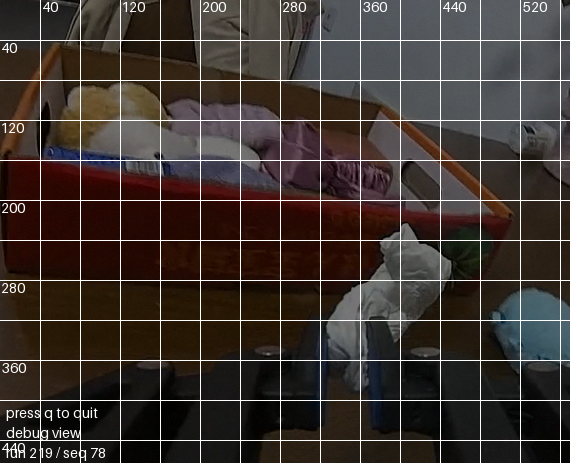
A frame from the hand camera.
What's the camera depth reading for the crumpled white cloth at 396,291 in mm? about 166 mm
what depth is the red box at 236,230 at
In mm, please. about 297 mm
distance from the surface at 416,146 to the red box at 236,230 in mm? about 244 mm
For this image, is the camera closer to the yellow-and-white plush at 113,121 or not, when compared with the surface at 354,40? yes
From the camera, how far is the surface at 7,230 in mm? about 260 mm
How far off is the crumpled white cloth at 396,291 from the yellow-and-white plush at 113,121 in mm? about 268 mm
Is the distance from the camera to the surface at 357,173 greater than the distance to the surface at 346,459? yes
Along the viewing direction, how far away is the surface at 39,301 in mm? about 265 mm
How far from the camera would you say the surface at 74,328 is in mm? about 258 mm
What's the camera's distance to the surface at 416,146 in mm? about 477 mm
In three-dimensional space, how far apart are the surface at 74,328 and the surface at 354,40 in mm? about 1665 mm
